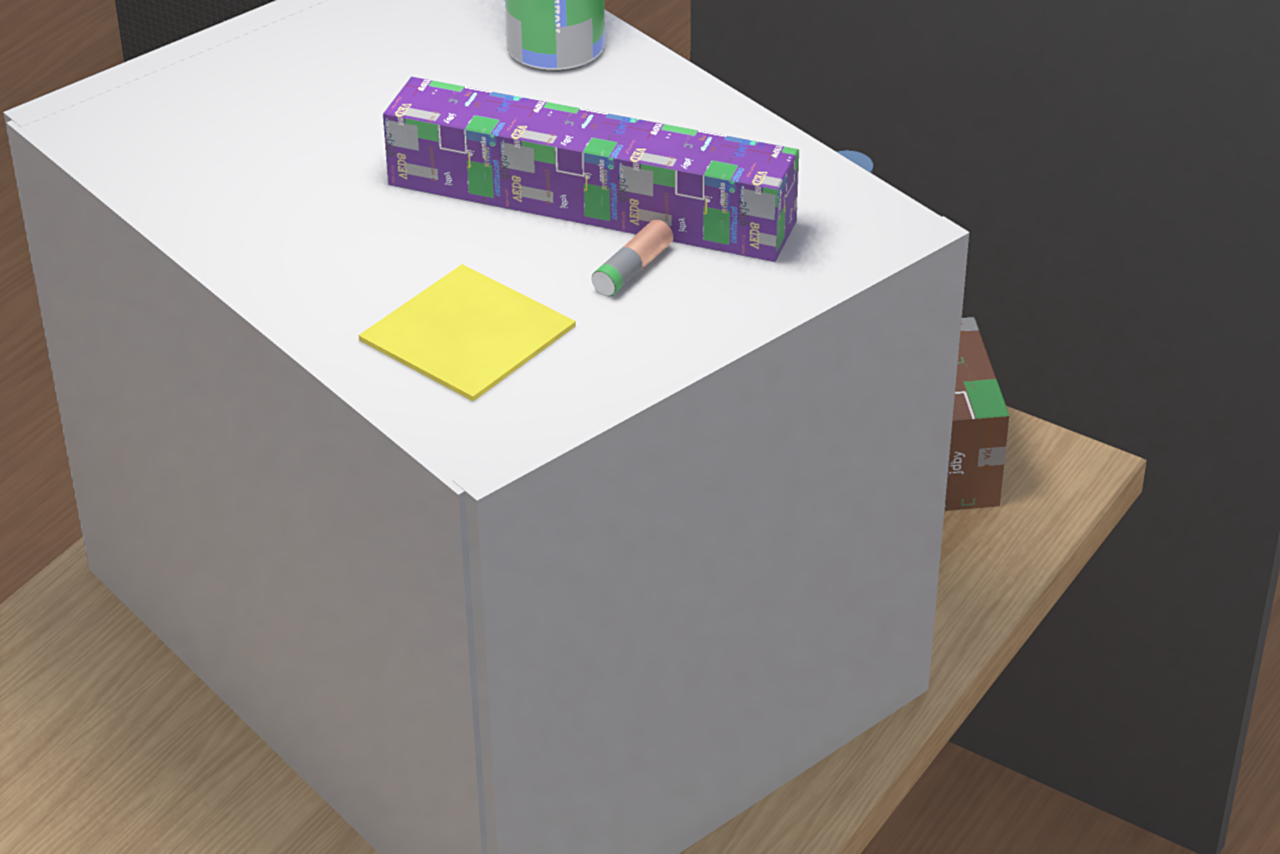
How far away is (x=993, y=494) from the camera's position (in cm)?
162.9

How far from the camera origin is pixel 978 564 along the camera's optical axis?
5.240 ft

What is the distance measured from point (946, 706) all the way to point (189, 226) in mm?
504

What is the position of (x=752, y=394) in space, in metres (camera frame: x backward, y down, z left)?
(-1.261, -0.015, -0.053)

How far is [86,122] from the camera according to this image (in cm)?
139.5

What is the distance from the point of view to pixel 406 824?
137.9 cm

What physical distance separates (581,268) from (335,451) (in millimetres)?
150

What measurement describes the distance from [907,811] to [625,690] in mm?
1042

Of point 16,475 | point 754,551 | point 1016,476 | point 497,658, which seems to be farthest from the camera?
point 16,475

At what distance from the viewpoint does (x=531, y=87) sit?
55.83 inches

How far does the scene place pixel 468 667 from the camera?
4.058ft

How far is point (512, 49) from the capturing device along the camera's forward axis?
1.43 metres

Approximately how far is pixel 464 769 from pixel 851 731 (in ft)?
0.91

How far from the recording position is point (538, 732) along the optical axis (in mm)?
1283

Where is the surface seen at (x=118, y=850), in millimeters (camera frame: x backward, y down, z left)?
(-1429, 225, 277)

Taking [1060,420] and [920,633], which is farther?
[1060,420]

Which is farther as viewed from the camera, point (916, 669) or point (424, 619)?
point (916, 669)
